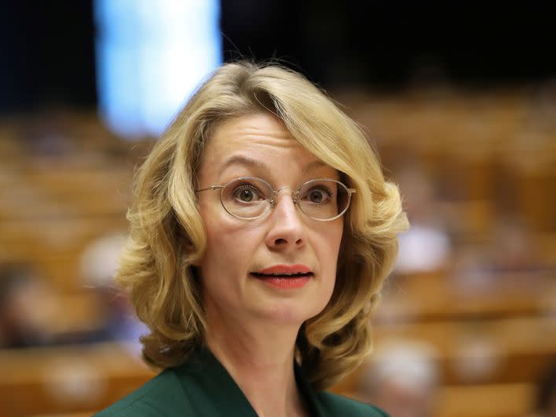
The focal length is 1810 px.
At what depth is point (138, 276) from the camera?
2143mm

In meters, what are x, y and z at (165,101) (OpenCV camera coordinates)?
(-1.09, -1.03, 17.48)

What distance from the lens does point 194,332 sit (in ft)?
7.02

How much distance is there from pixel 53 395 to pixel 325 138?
341cm

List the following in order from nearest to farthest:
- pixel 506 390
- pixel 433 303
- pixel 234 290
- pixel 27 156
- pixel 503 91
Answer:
pixel 234 290, pixel 506 390, pixel 433 303, pixel 27 156, pixel 503 91

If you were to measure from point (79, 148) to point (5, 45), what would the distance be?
4114mm

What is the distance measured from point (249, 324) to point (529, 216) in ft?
24.7

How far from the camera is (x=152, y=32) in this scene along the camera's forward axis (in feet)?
55.7

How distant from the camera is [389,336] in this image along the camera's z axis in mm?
6175

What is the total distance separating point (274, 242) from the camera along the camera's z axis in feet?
6.61

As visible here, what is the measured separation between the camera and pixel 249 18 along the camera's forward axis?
16.3m

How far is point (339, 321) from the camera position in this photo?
232 centimetres

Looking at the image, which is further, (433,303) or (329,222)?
(433,303)

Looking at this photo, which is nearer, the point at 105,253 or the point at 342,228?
the point at 342,228

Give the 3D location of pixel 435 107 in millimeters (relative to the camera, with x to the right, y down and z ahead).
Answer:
(1317, -845, 15206)

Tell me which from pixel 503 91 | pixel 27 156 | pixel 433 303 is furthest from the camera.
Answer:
pixel 503 91

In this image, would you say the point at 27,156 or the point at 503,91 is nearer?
the point at 27,156

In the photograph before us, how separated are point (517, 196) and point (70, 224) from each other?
2.37 meters

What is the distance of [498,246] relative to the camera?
7.68 m

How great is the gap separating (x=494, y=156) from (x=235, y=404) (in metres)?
8.40

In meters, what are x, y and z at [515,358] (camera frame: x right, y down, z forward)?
(0.79, 0.50, 6.03)

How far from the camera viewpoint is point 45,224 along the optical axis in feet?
30.6

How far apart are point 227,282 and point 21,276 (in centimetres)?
405
